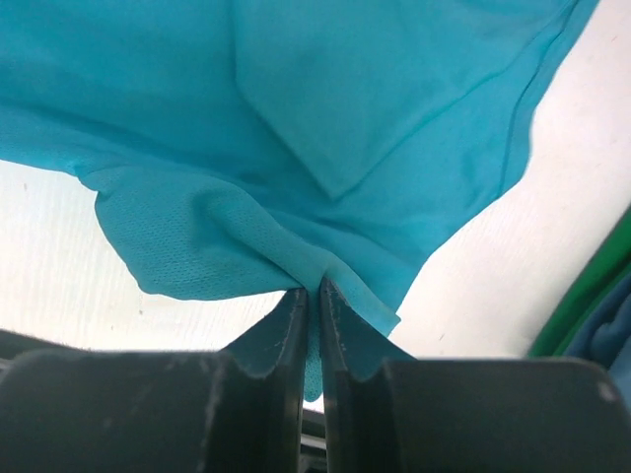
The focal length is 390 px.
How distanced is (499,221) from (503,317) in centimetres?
8.4

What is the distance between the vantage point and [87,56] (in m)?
0.20

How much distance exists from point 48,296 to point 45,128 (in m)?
0.12

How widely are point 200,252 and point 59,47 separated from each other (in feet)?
0.50

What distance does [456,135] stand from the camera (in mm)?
232

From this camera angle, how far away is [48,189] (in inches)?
9.20

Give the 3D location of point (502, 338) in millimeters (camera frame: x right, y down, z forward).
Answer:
(151, 79, 313)

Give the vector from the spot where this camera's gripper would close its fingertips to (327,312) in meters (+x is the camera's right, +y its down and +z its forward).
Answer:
(0.004, 0.002, -0.042)

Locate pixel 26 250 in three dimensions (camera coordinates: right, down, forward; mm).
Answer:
(-190, 5, 243)

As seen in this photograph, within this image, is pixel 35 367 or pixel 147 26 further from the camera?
pixel 147 26

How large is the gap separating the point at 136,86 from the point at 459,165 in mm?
195

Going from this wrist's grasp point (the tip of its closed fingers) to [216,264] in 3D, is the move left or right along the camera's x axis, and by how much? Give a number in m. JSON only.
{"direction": "left", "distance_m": 0.036}

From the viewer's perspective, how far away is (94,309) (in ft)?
0.86

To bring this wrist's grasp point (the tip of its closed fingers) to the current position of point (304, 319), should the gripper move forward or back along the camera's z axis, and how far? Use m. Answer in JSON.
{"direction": "back", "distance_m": 0.037}

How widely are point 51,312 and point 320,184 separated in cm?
20.5

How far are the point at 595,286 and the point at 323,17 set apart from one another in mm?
261

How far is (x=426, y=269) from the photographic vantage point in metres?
0.29

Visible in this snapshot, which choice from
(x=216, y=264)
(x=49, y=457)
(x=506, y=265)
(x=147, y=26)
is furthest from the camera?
(x=506, y=265)

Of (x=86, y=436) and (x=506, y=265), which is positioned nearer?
(x=86, y=436)

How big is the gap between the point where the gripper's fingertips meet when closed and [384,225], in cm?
10.2

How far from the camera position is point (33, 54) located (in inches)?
7.63

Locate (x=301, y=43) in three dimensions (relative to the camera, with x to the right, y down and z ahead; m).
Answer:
(-0.010, -0.107, 0.204)

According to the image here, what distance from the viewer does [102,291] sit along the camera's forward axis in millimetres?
258

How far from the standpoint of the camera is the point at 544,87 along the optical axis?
231 mm

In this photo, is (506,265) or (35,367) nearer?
(35,367)

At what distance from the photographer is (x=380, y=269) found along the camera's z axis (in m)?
0.24

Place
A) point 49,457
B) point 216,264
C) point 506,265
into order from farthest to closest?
point 506,265 > point 216,264 > point 49,457
